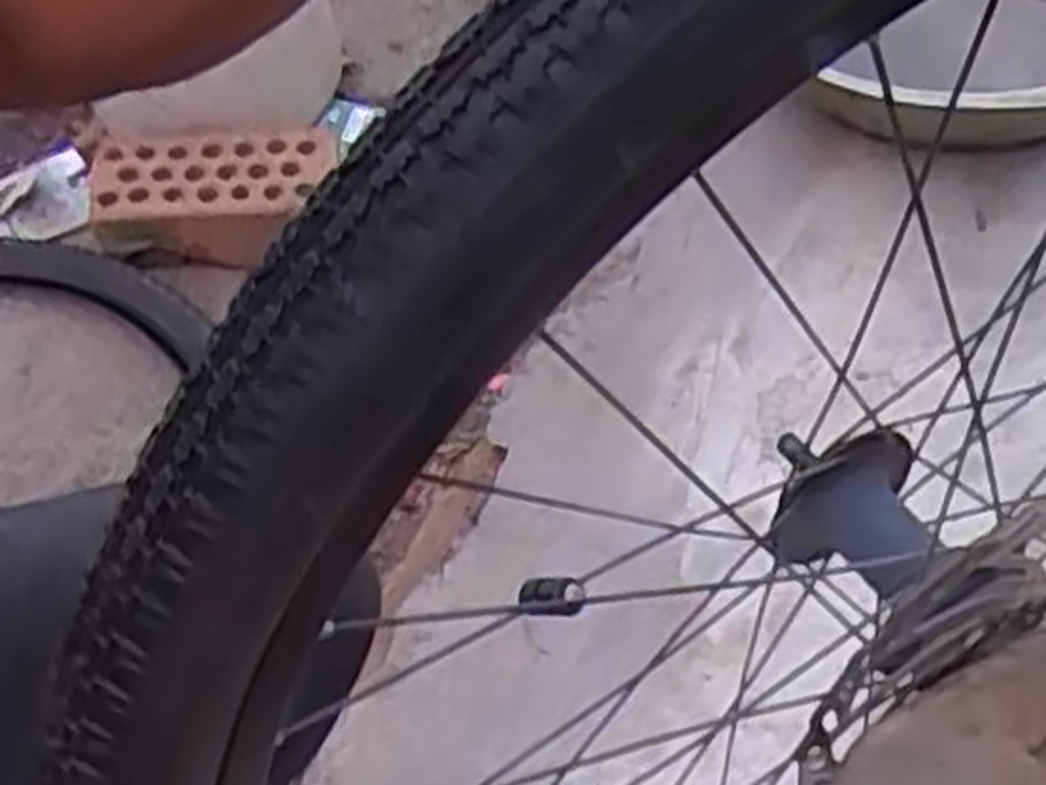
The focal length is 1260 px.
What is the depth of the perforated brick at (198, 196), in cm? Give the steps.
Opposite edges: (90, 176), (336, 163)
Actual size ~ 23.7 cm
Size in pixels = sqrt((336 - 90)**2 + (176 - 163)**2) = 246 px
Depth = focal length * actual size / size in pixels = 1260 * 23.7 / 246 = 121.4 cm
